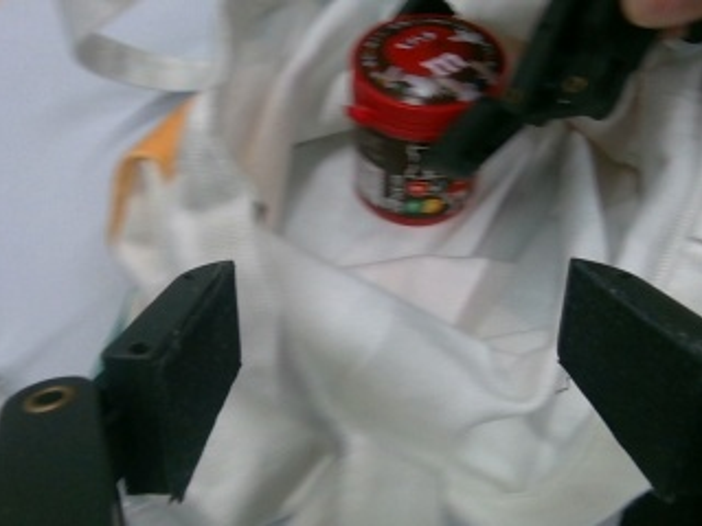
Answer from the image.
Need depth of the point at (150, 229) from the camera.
It's roughly 18 centimetres from the lens.
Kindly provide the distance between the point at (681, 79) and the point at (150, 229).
About 25 centimetres, straight-line.
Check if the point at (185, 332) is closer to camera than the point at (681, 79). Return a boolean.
True
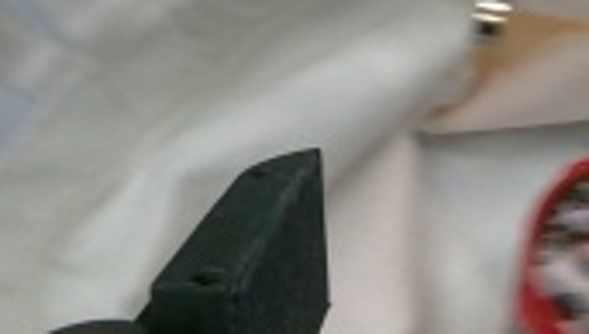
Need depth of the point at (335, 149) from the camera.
It's roughly 23 centimetres from the lens.
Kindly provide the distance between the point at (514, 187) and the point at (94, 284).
About 14 centimetres, straight-line.
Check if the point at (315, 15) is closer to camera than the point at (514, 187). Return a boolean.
True
